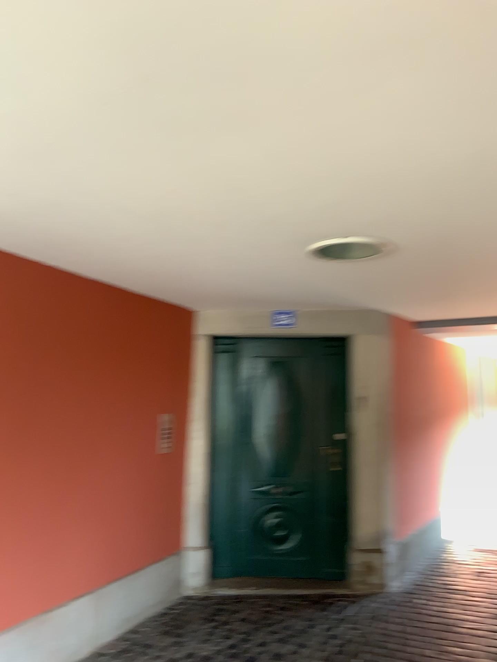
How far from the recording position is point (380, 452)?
163 inches

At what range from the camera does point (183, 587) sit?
3928 millimetres

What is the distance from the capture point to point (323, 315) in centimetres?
420

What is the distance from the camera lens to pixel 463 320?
477 cm

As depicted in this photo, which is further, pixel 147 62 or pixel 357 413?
pixel 357 413

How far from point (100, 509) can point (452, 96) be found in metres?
2.84

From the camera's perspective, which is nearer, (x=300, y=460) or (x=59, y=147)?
(x=59, y=147)

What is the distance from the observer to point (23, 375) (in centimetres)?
275

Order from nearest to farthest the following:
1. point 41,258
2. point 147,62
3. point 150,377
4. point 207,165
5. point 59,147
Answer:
point 147,62 → point 59,147 → point 207,165 → point 41,258 → point 150,377

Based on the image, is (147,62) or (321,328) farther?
(321,328)

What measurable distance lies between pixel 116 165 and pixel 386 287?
2.14 metres

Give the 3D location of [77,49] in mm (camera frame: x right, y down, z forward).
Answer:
(-352, -575, 1137)

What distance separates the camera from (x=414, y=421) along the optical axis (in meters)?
4.67

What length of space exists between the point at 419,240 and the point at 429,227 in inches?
7.1

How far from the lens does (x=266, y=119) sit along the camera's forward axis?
55.7 inches

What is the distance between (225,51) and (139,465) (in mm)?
2934

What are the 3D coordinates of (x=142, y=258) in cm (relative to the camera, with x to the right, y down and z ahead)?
(-53, -35, 275)

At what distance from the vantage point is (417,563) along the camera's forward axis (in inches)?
174

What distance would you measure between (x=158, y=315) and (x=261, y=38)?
2.83 metres

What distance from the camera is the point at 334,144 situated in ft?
5.10

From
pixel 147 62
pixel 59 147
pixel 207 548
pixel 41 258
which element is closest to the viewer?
pixel 147 62

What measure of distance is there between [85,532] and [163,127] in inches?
96.5

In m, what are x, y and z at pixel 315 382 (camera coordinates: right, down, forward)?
(0.52, 0.42, 4.39)
